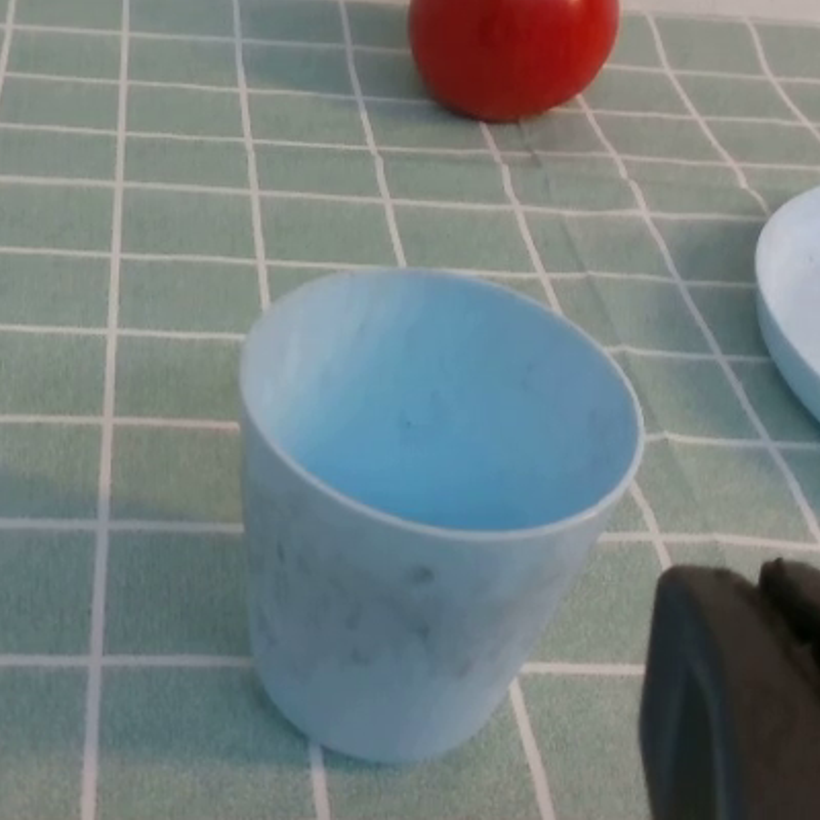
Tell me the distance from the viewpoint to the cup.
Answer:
Roughly 28.5 cm
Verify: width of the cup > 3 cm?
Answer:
Yep
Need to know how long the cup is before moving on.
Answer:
Roughly 10.1 cm
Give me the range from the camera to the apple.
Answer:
Roughly 45.6 cm
